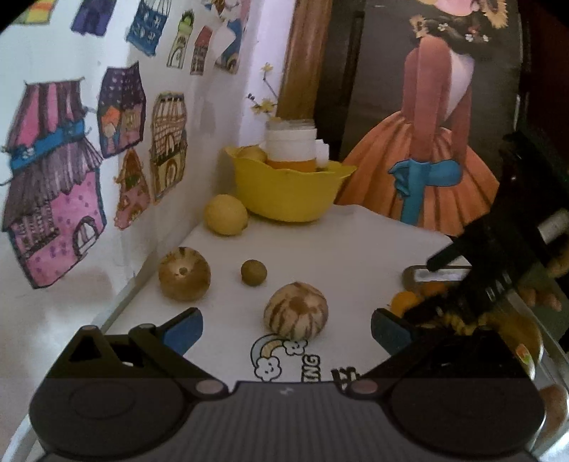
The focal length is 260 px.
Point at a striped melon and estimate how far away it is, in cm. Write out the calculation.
Location: (297, 310)
Edge pixels: (270, 298), (324, 325)
Span in the image = sqrt((324 - 270)^2 + (325 - 298)^2) = 60 px
Physical span ≈ 4.9 cm
Distance from the camera = focal length * physical span / span in the image = 260 * 4.9 / 60 = 21.2 cm
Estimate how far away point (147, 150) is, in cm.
18.6
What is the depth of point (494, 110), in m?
0.582
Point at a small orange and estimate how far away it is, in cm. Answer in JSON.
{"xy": [404, 300], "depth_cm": 24.7}
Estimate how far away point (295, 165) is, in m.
0.391
